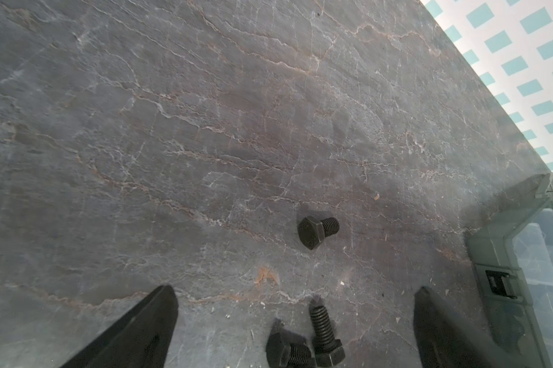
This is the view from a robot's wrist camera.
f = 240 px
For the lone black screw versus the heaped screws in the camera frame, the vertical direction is up.
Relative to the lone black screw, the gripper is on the left.
